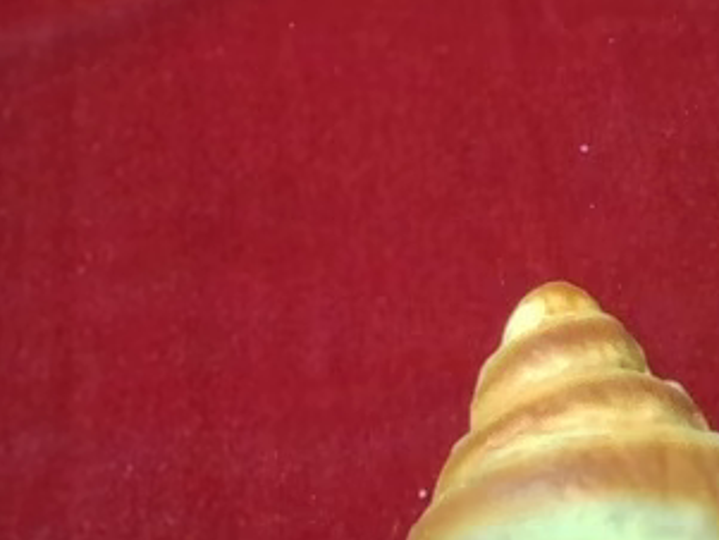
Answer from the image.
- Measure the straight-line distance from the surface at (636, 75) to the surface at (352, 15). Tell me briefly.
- Around 9.1 cm.
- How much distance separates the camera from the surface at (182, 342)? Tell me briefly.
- 40.3 cm from the camera.
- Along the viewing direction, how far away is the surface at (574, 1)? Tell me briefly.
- Somewhere near 45.5 cm.
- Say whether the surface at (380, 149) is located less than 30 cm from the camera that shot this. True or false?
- False
